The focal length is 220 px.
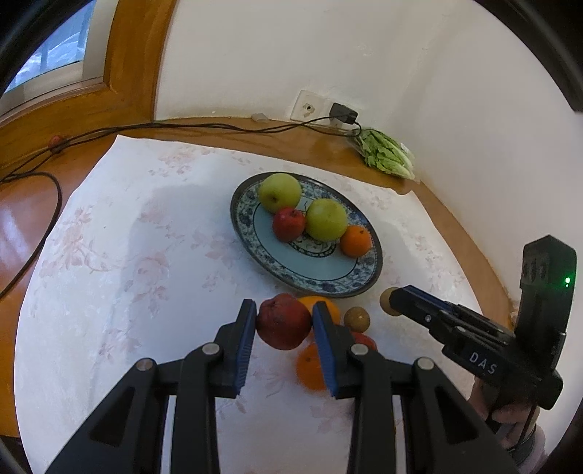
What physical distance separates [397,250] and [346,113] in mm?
407

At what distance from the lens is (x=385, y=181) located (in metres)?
0.477

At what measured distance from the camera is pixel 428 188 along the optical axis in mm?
633

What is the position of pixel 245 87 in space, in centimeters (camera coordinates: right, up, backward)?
(-8.1, 34.1, -37.7)

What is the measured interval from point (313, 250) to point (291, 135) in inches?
12.97

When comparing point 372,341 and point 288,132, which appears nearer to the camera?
point 372,341

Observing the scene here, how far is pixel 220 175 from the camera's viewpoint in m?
0.264

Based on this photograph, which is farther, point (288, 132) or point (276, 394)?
point (288, 132)

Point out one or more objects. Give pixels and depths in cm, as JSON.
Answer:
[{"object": "orange", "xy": [355, 240], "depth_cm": 22.5}, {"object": "small red apple", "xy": [288, 224], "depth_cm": 20.4}, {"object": "blue patterned plate", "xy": [280, 268], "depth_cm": 19.5}, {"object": "dark red apple", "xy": [283, 321], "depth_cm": 11.1}]

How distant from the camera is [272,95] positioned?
42.5cm

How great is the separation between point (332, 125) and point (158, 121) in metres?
0.471

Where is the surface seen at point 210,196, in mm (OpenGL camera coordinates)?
(-81, 59, -231)

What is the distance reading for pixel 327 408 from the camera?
5.36 inches

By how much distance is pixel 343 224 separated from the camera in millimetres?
220

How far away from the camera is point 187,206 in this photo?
21.1cm

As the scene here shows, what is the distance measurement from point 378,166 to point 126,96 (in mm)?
563

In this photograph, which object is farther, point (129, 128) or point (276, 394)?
point (129, 128)

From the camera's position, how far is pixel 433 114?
529 mm
